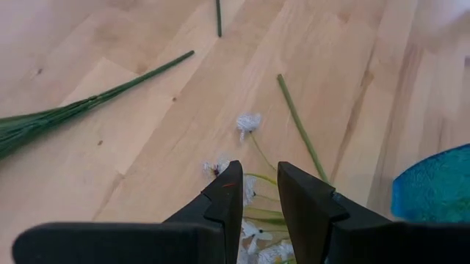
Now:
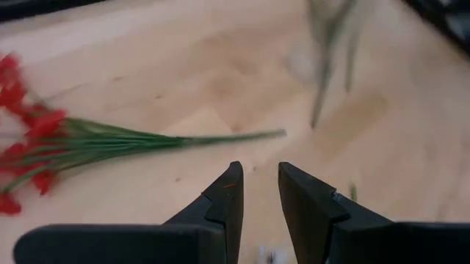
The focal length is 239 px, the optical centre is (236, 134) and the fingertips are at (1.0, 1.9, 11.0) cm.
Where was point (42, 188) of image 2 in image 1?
out of view
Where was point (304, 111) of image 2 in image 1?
[208, 23]
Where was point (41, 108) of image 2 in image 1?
out of view
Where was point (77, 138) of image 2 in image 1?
out of view
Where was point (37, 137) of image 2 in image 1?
out of view
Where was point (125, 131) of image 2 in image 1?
[17, 120]
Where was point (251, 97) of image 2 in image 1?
[144, 31]
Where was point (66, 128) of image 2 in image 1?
out of view
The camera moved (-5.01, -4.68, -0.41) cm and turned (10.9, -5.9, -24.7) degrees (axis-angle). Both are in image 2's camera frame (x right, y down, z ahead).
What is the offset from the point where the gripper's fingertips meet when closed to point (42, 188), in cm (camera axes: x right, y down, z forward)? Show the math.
Same point in image 1: out of view, so can't triangulate
Depth by eye ~ 21.0 cm
Right of the camera ~ -17.3 cm
Down from the camera ~ 4.9 cm
From the fingertips = (right, down, depth) - fingertips = (-17.3, 4.9, 21.0) - (1.0, 1.9, 11.0) = (-18.3, 3.0, 10.0) cm
Between the fingers? no
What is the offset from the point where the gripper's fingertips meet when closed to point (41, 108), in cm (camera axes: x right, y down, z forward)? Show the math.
Same point in image 1: out of view, so can't triangulate
Depth by eye ~ 24.1 cm
Right of the camera ~ -20.0 cm
Down from the camera ~ -2.7 cm
From the fingertips = (right, down, depth) - fingertips = (-20.0, -2.7, 24.1) - (1.0, 1.9, 11.0) = (-21.0, -4.6, 13.1) cm
Between the fingers? no
